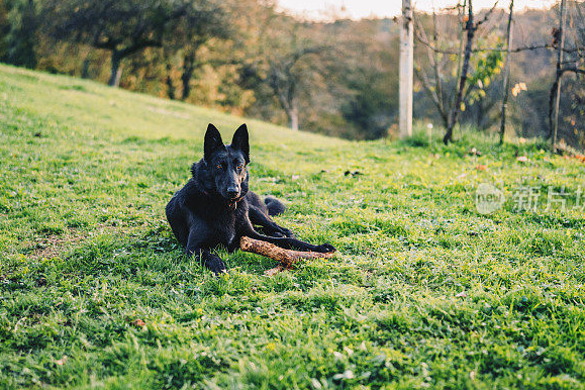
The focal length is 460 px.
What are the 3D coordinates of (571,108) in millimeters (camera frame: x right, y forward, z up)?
(12407, 20540, 3844)

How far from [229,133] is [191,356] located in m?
13.0

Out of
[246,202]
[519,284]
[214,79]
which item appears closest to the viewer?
[519,284]

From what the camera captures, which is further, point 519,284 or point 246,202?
point 246,202

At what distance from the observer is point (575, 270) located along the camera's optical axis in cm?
422

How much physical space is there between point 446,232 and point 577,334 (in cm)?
220

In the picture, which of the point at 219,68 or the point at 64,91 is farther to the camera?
the point at 219,68

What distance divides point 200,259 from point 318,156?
6.67 m

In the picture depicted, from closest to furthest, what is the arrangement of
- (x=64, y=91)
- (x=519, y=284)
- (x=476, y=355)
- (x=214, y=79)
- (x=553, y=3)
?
1. (x=476, y=355)
2. (x=519, y=284)
3. (x=553, y=3)
4. (x=64, y=91)
5. (x=214, y=79)

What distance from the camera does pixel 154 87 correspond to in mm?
34714

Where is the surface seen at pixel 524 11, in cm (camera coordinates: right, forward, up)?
(625, 1243, 493)

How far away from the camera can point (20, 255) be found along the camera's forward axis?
15.3 feet

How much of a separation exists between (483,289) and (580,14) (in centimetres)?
1187

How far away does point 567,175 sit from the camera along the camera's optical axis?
772 cm

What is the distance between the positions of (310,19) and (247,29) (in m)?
12.5

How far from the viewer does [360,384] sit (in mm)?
2728

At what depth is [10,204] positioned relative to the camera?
6.11 meters

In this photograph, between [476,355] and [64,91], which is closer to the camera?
[476,355]

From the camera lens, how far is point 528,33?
15420 mm

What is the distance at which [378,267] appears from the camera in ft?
14.3

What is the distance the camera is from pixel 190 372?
2849mm

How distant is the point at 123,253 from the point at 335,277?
2.17m

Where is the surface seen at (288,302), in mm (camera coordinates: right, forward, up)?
(-32, 3714, -865)
